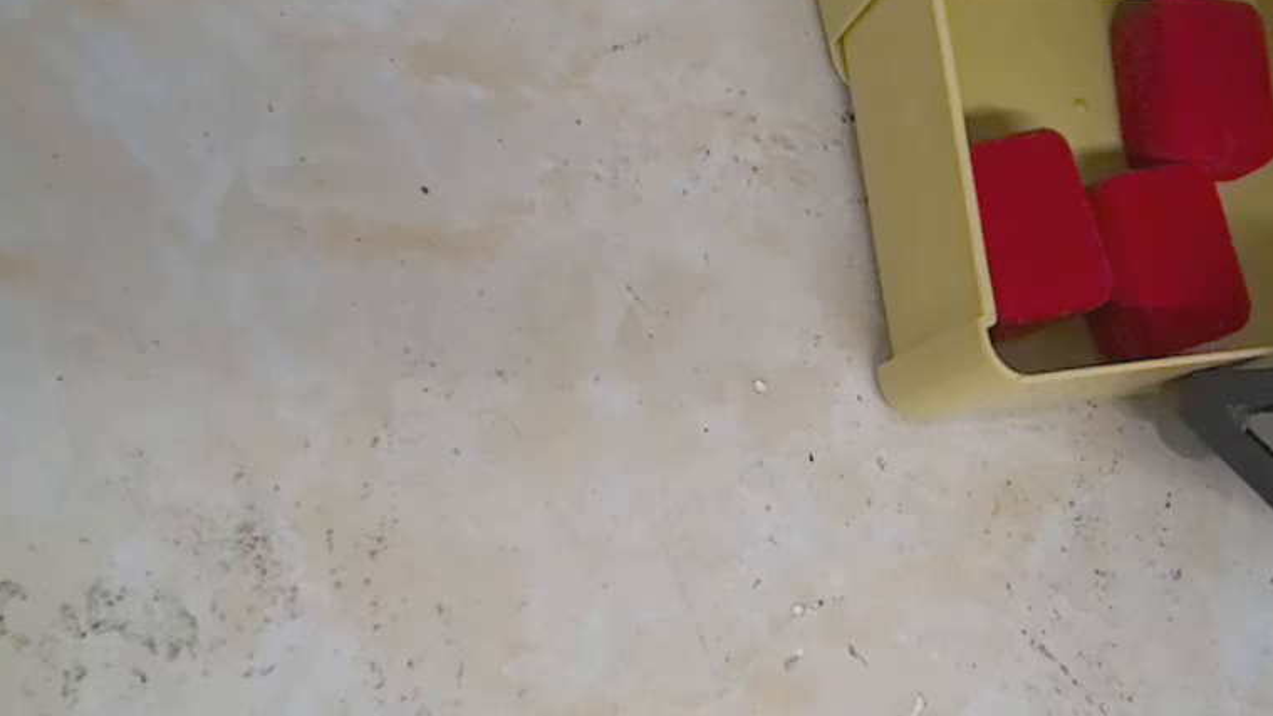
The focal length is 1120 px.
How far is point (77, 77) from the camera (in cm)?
28.5
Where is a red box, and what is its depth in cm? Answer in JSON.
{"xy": [1191, 71], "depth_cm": 37.5}
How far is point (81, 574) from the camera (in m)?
0.265
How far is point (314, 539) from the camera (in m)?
0.286
